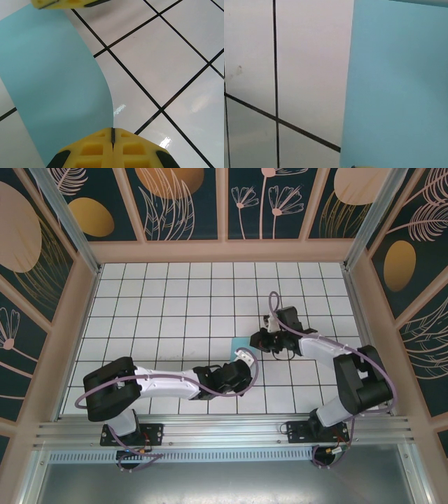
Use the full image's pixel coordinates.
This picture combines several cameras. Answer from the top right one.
The sheet seen at (431, 105) lies at roughly 14 centimeters from the camera.
The spot at pixel (274, 21) has a depth from the camera of 24 centimeters.
Along the camera's viewing axis, the spot at pixel (409, 138) is 16 centimeters out.
